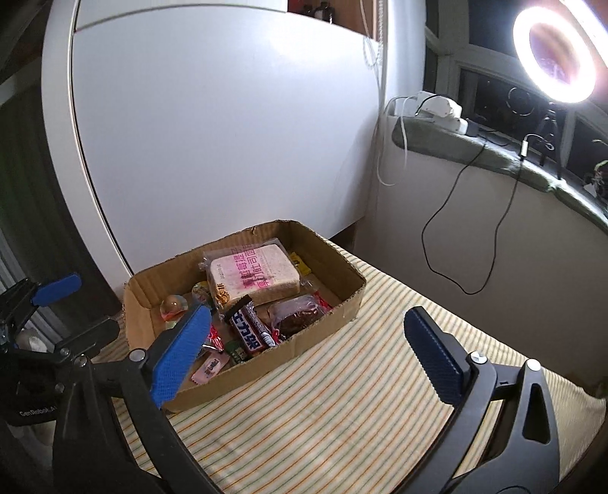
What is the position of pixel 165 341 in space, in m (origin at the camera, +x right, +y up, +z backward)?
(-0.054, -0.039, -0.073)

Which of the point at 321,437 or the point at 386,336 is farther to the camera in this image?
the point at 386,336

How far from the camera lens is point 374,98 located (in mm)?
487

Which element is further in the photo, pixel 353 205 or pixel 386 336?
pixel 353 205

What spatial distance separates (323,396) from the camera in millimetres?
201

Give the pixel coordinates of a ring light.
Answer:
(554, 49)

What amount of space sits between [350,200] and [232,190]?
1.173 feet

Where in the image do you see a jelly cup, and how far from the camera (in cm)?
(172,306), 25.7 cm

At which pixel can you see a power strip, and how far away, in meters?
[443,108], 0.405 meters

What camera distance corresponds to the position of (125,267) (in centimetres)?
25.5

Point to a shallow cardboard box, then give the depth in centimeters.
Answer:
(344,277), 28.1 centimeters

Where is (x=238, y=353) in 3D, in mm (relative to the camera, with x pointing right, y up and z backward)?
(-73, -124, -226)

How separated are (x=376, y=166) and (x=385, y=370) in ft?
1.690

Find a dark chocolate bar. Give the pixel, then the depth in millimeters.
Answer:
(249, 329), 215 millimeters

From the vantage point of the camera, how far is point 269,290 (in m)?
0.271

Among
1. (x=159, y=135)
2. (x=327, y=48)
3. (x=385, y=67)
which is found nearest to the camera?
(x=159, y=135)

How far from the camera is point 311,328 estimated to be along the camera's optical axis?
0.203 metres

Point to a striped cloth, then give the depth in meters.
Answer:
[341, 398], 0.197 meters

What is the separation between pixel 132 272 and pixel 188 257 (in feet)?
0.338

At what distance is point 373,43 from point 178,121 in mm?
470

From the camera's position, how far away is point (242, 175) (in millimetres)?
349

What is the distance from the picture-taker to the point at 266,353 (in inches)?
7.06

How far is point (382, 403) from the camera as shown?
18.9 cm
